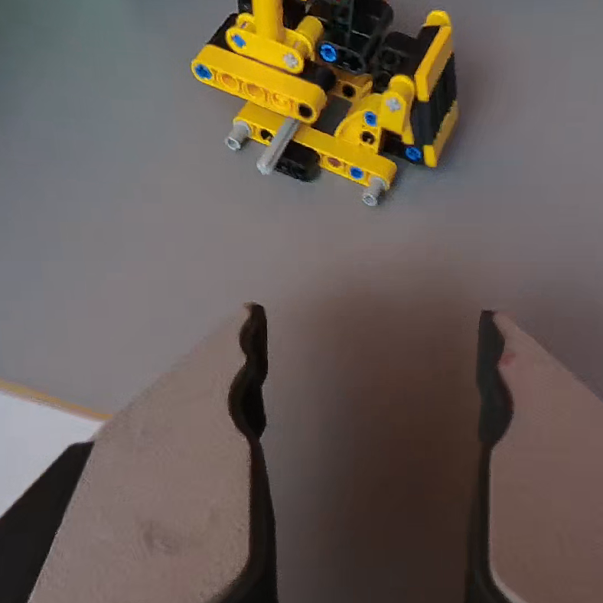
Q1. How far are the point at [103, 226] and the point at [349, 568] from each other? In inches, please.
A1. ~5in.

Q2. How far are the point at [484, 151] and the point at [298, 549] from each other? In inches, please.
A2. ~6in.

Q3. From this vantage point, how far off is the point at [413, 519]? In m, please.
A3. ~0.16m.

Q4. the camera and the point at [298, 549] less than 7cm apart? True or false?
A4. False.

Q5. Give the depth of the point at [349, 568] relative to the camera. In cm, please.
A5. ~15cm.

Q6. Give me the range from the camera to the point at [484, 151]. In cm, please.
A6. ~22cm.

